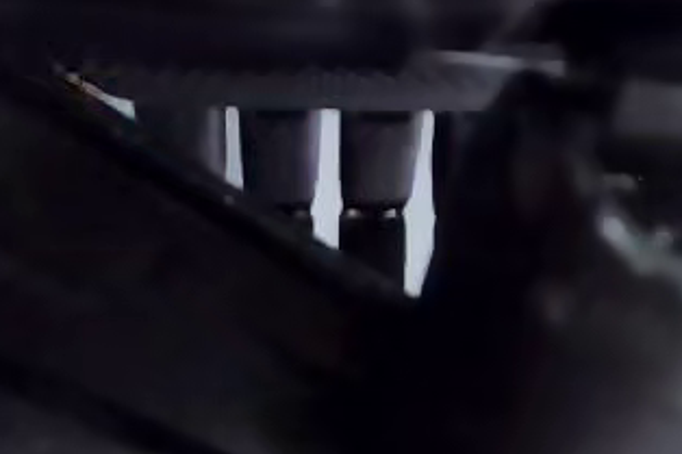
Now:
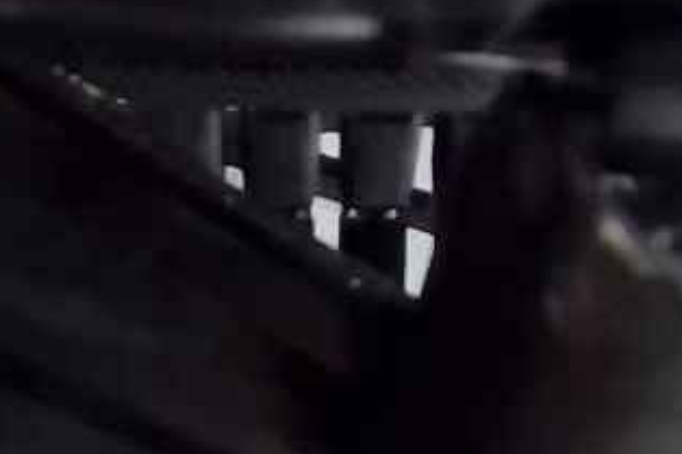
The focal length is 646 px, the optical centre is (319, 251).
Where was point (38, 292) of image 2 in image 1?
moved
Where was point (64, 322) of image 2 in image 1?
moved
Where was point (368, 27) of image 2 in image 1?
on the gripper
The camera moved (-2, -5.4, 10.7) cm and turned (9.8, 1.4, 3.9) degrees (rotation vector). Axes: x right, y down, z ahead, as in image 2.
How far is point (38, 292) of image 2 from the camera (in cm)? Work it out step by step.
In image 1: it moved, so can't triangulate
Depth by eye ≈ 7.1 cm
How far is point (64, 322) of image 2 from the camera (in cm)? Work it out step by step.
In image 1: it moved, so can't triangulate
Depth by eye ≈ 7.1 cm
